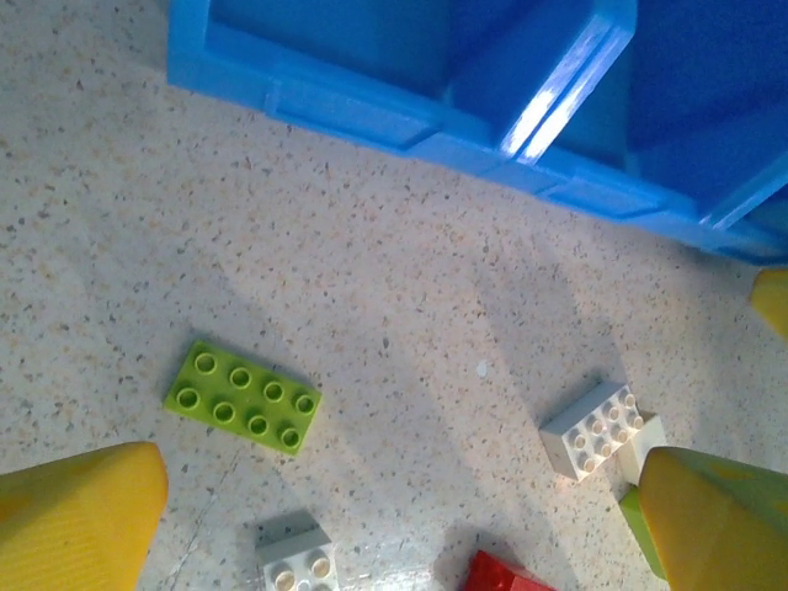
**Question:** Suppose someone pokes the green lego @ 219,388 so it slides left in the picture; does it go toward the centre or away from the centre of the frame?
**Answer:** away from the centre

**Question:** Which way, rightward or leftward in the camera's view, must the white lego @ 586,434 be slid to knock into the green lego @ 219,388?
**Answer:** leftward

